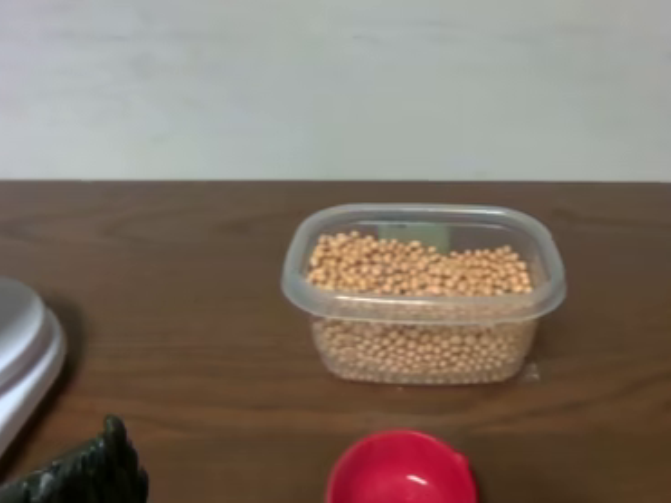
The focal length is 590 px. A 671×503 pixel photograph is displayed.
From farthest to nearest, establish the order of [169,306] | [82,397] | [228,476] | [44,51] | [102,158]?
[102,158] > [44,51] > [169,306] > [82,397] > [228,476]

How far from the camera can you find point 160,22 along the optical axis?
0.56 m

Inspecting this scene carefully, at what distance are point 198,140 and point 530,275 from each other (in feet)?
1.28

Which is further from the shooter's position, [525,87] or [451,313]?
[525,87]

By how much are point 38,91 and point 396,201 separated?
35.5 centimetres

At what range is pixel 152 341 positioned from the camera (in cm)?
40.5

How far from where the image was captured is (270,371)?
1.203 feet

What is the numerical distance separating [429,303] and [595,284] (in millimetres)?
194

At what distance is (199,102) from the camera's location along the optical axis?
0.59 m

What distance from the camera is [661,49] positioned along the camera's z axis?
0.53 metres

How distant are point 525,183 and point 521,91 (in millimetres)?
96

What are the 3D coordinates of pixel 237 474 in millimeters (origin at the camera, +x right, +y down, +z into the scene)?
(-48, 112, 300)

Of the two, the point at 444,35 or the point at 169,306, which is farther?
the point at 444,35

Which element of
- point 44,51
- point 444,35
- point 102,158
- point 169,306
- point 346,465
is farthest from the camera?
point 102,158

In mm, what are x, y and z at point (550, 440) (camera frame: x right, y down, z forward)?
(116, 102, 299)

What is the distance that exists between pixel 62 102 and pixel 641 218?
1.844 ft

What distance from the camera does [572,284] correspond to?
0.43 metres

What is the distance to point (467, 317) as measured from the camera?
0.30m

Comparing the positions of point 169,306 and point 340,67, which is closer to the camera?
point 169,306

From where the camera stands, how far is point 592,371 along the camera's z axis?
34.2 cm

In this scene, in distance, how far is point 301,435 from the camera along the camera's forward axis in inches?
12.57

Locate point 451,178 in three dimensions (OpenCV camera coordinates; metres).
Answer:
(0.123, -0.077, 0.610)

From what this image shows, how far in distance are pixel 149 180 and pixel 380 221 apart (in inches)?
13.19
